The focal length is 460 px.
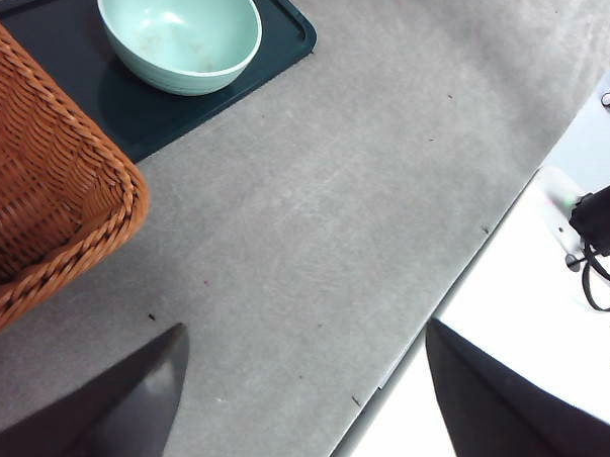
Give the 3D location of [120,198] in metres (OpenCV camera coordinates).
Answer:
(-0.110, -0.018, 0.277)

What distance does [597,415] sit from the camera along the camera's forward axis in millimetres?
412

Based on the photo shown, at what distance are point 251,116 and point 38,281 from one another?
0.227 meters

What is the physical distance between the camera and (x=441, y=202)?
1.470ft

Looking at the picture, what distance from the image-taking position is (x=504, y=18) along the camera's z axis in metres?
0.615

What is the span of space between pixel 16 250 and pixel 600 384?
0.492 meters

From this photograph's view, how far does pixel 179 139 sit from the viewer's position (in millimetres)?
374

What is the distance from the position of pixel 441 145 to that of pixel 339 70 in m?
0.131

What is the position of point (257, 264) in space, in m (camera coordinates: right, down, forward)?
(-0.037, 0.028, 0.355)

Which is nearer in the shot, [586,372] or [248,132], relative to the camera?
[248,132]

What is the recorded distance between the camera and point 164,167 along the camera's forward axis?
1.177 feet

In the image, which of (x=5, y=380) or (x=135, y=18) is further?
(x=135, y=18)

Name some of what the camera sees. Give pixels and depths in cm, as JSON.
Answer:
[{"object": "grey desk", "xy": [312, 203], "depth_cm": 39.4}, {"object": "black rectangular plate", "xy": [280, 30], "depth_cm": 45.5}, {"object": "brown wicker basket", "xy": [37, 183], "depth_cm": 31.0}, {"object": "mint-green bowl", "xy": [180, 36], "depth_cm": 40.4}]

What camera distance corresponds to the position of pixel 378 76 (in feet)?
1.591

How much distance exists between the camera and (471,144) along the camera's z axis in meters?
0.496

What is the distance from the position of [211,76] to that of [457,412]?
30.0cm

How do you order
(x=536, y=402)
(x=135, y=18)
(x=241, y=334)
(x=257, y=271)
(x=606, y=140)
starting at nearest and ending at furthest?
(x=536, y=402), (x=241, y=334), (x=257, y=271), (x=135, y=18), (x=606, y=140)

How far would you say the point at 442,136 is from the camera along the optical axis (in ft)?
1.587
